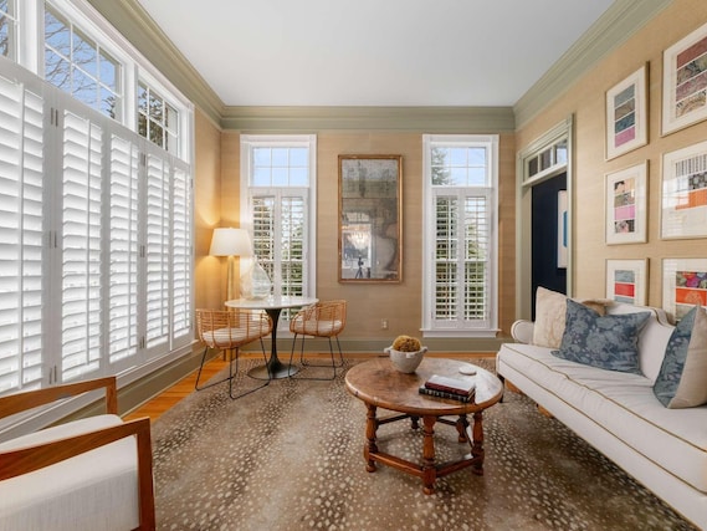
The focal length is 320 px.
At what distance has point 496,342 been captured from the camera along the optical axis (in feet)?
13.4

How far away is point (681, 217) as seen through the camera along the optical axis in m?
1.98

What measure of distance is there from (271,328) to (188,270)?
1054 mm

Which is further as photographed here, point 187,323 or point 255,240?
point 255,240

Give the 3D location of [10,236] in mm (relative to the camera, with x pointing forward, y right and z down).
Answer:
(1752, -1759, -147)

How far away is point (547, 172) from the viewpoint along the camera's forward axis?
3464 mm

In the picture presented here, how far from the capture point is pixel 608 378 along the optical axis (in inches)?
72.8

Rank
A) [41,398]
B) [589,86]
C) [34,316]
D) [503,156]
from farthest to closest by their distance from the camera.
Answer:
[503,156]
[589,86]
[34,316]
[41,398]

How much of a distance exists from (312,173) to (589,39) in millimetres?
3076

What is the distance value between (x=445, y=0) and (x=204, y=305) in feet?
12.1

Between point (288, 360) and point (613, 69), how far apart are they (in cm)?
426

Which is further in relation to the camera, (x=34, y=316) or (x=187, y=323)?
(x=187, y=323)

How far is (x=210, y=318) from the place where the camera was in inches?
119

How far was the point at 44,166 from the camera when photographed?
192 cm

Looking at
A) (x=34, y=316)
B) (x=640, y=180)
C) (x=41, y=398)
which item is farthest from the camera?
(x=640, y=180)

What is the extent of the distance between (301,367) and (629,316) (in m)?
3.00

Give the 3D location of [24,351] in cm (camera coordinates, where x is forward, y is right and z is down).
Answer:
(182, -175, 46)

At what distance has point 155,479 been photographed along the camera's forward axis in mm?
1828

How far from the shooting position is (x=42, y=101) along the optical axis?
1.91 meters

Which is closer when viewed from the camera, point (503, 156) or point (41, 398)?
point (41, 398)

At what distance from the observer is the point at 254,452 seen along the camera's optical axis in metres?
2.06

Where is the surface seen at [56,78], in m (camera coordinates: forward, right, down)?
(2.10, -1.84, -1.16)

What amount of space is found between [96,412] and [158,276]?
1.10 m
